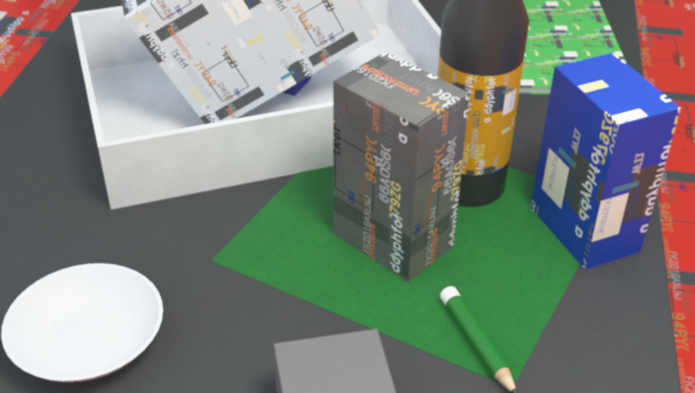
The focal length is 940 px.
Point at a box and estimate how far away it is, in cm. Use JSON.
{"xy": [601, 158], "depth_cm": 77.9}
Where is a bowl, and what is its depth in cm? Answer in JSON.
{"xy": [82, 322], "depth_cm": 79.3}
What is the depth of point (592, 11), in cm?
119.5
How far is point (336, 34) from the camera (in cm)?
95.9
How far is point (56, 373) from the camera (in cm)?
74.4
